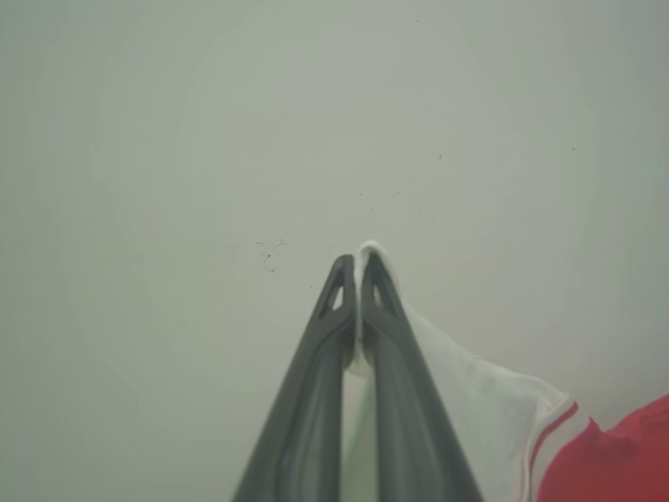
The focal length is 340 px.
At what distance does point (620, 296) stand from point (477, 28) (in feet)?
1.31

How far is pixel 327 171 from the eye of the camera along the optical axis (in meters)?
0.36

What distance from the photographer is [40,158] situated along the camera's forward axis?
1.127 feet

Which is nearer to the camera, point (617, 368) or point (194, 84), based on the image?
point (194, 84)

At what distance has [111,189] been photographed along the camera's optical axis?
34.3 cm

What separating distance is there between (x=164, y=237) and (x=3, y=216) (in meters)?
0.15

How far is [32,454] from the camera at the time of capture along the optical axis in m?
0.30

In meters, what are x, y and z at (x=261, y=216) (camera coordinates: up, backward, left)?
(0.035, -0.346, 0.070)

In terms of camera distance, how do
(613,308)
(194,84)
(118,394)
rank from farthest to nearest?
(613,308), (194,84), (118,394)

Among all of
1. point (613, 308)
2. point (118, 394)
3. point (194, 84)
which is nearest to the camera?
point (118, 394)

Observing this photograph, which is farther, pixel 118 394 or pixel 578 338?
pixel 578 338

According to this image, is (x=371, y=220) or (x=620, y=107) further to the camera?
(x=620, y=107)

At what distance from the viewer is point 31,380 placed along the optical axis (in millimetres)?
313

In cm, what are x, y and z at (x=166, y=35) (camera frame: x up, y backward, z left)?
(23.0, -37.0, 17.8)

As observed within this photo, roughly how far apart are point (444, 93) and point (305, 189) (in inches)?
7.80

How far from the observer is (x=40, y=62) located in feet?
1.18

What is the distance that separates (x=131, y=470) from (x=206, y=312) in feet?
0.47

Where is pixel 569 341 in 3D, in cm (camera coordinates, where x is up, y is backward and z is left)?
(-10.6, -37.2, -27.5)

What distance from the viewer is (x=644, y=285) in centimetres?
41.3

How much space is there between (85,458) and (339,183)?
0.33m

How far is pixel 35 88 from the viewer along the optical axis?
1.160ft

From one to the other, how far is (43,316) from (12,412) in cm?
8.3

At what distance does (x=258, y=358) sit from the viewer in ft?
1.07
